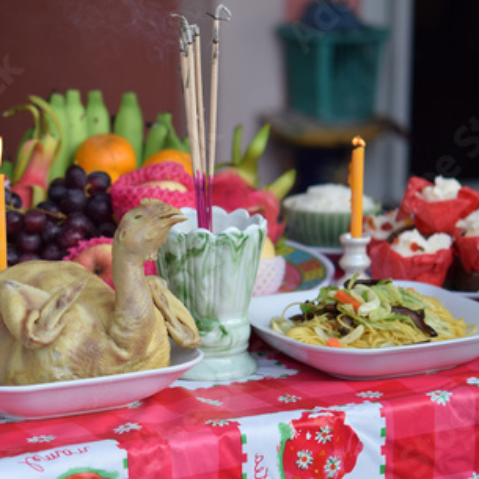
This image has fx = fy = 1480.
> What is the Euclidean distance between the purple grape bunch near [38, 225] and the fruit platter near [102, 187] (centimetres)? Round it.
about 10 cm
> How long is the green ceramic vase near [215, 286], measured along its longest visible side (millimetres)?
about 154 mm
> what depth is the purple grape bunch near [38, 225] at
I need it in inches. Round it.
about 61 in
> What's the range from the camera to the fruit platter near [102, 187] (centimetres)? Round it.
about 160 cm
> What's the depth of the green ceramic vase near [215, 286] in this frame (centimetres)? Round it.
about 133 cm
